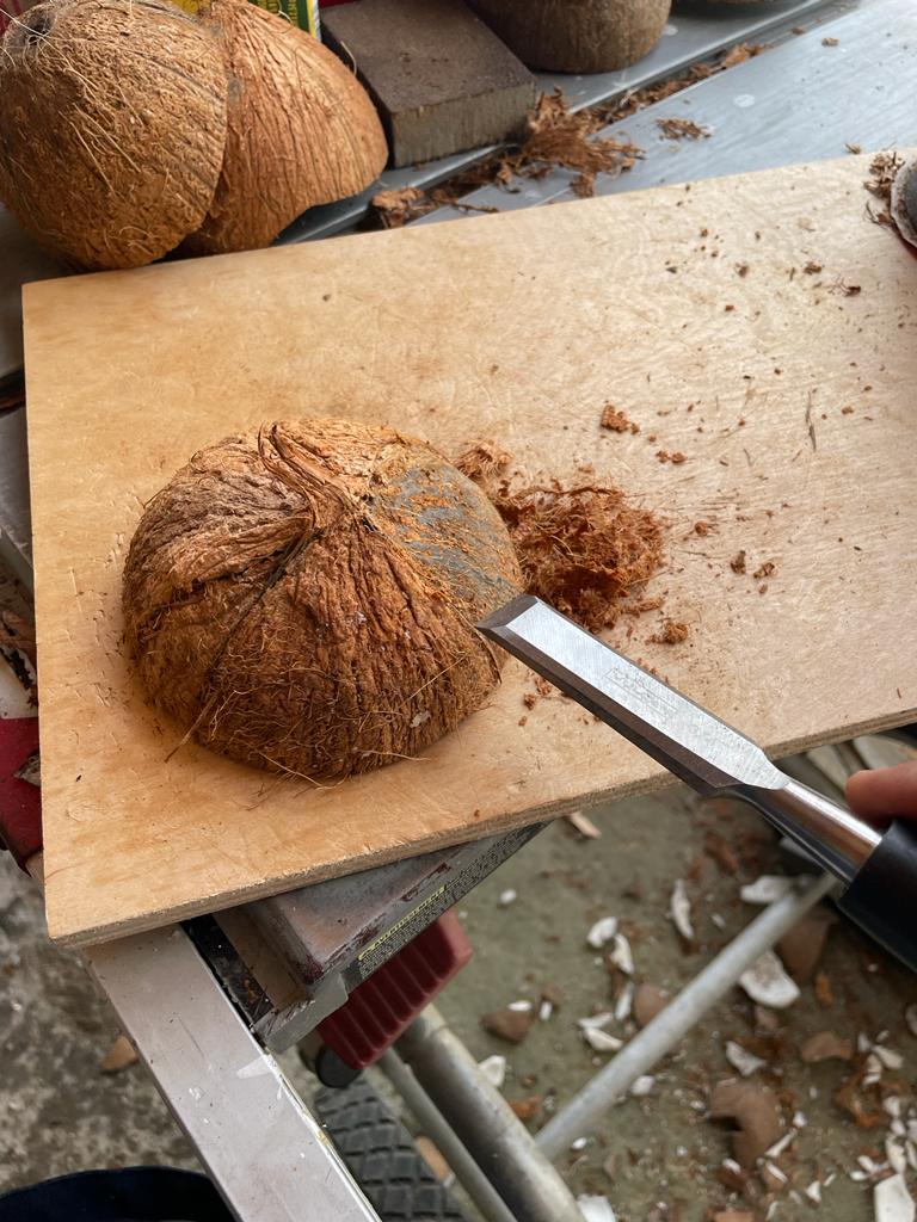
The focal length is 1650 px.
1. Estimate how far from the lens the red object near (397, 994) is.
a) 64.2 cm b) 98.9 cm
a)
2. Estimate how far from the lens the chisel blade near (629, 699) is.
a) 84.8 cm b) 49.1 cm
b)
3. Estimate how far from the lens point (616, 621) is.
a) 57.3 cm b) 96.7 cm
a)
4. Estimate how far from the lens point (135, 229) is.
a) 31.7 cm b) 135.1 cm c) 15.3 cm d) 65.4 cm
d)
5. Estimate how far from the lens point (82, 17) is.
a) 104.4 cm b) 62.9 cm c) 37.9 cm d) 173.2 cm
b)
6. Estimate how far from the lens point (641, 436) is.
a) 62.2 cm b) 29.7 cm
a)
